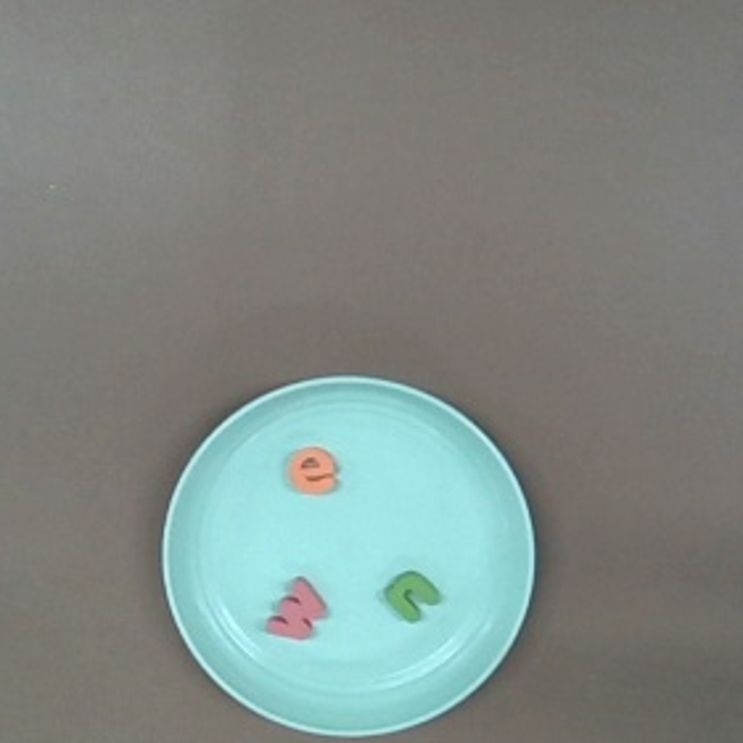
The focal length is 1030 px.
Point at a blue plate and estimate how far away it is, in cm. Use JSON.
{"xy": [421, 514], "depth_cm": 56.2}
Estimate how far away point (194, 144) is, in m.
0.54
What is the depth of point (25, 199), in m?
0.55
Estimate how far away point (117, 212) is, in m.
0.55
